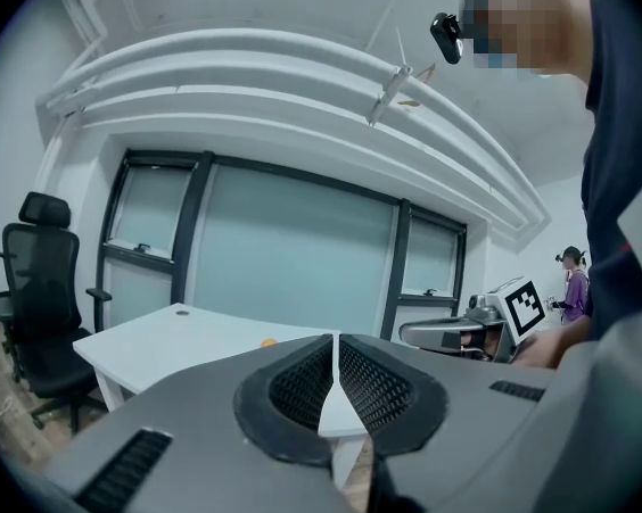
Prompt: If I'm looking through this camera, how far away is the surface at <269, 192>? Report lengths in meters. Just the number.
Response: 1.31

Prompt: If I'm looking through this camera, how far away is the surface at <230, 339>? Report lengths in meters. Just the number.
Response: 0.62

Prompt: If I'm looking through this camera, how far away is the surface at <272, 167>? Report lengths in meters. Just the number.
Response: 1.25

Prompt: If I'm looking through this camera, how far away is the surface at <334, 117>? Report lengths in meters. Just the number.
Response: 0.93

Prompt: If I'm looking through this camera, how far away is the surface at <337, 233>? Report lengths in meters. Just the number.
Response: 1.41

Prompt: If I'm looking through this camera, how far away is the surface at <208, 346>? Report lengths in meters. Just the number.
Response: 0.53

